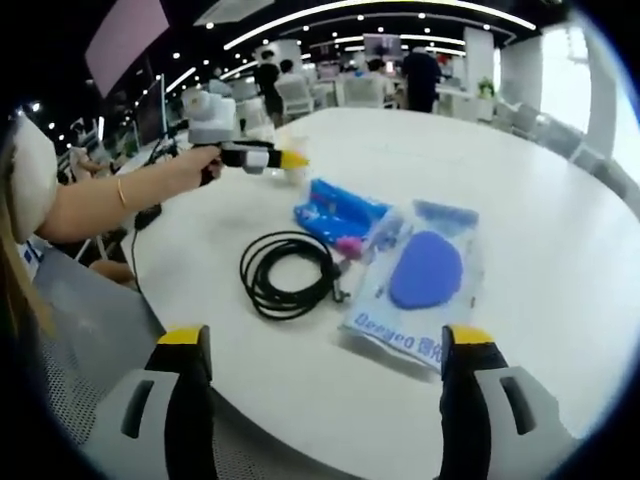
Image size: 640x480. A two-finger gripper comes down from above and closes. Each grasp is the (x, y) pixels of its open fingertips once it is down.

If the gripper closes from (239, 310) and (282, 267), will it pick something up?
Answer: Yes

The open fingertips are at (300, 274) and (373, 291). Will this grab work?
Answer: No

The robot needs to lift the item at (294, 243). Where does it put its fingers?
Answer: [[232, 295], [306, 282]]

